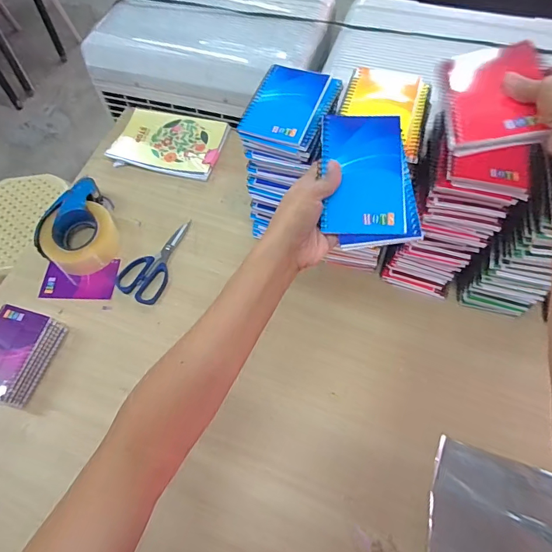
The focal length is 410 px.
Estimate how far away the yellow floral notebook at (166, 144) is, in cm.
91.9
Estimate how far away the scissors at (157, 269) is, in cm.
77.7
